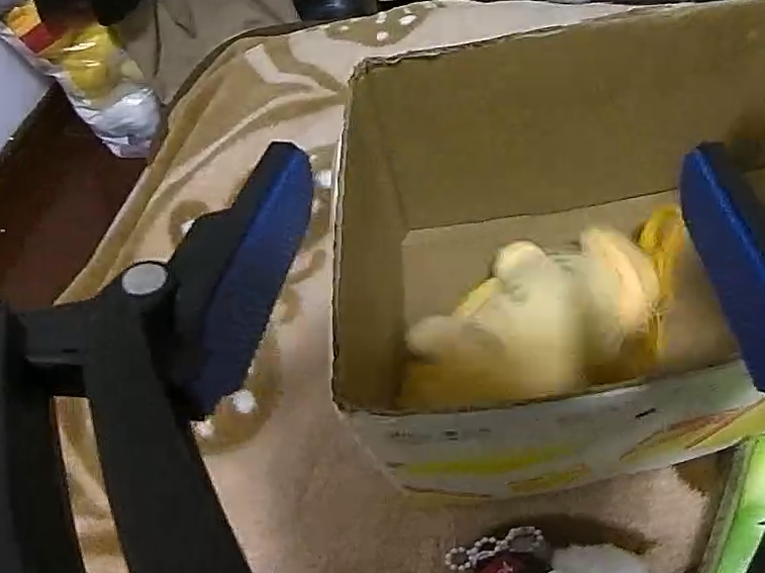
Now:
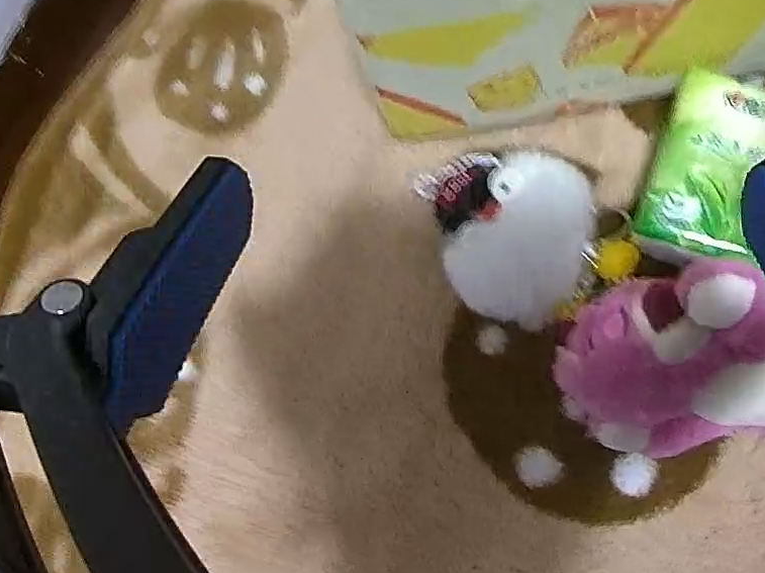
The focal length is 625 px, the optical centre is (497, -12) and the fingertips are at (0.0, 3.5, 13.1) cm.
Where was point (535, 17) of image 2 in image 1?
[593, 442]
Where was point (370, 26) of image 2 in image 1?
[402, 459]
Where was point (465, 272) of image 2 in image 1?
out of view
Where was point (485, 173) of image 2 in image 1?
[533, 570]
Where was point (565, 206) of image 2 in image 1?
out of view
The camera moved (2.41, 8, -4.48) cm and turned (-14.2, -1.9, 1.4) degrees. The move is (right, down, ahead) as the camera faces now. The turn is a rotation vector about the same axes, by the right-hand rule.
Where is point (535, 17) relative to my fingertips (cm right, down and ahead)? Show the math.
In image 1: (593, 442)
Lens distortion: too large to triangulate
Estimated depth ≈ 21.0 cm
Right of the camera = (x − centre x) × depth ÷ focal length = (535 − 497) × 21.0 ÷ 625 = 1.3 cm
Down from the camera = (y − centre y) × depth ÷ focal length = (17 − (-12)) × 21.0 ÷ 625 = 1.0 cm
Offset = (right, down, depth) − fingertips = (1.3, 1.0, 21.0) − (0.0, 3.5, 13.1) = (1.3, -2.5, 7.9) cm
Between the fingers? no
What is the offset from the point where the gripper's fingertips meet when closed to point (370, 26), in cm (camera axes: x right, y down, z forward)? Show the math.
In image 1: (402, 459)
Lens distortion: too large to triangulate
Estimated depth ≈ 20.4 cm
Right of the camera = (x − centre x) × depth ÷ focal length = (370 − 497) × 20.4 ÷ 625 = -4.1 cm
Down from the camera = (y − centre y) × depth ÷ focal length = (26 − (-12)) × 20.4 ÷ 625 = 1.2 cm
Offset = (right, down, depth) − fingertips = (-4.1, 1.2, 20.4) − (0.0, 3.5, 13.1) = (-4.1, -2.3, 7.3) cm
Between the fingers? no
